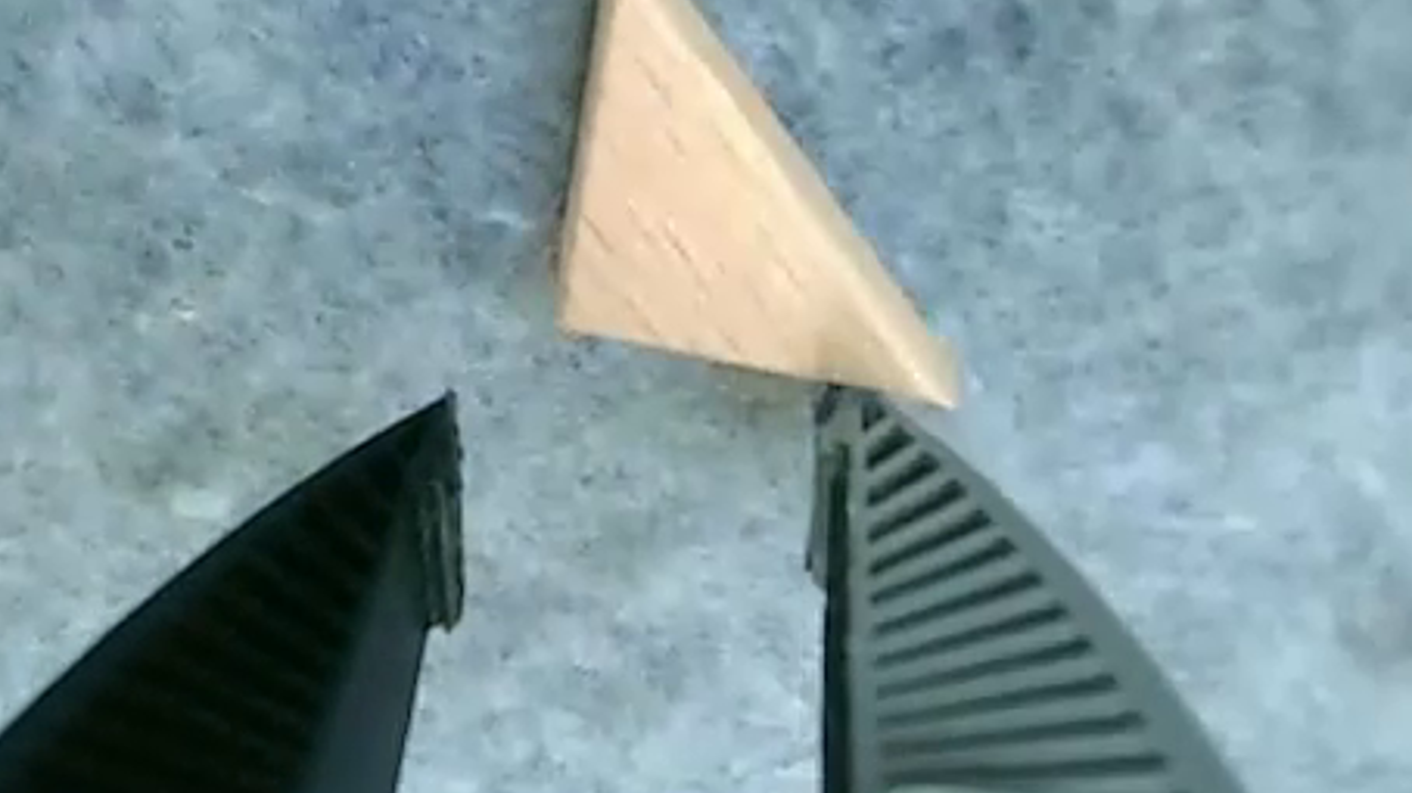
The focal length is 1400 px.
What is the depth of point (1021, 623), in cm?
9.3
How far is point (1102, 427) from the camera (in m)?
0.130
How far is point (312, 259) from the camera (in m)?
0.130
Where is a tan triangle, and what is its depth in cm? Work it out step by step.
Location: (710, 244)
Endpoints: (561, 322), (798, 150)
Size in the image = √((798 - 561)² + (322 - 150)²) = 293 px
Physical size ≈ 2.5 cm
Distance = focal length × physical size / size in the image = 1400 × 2.5 / 293 = 11.9 cm
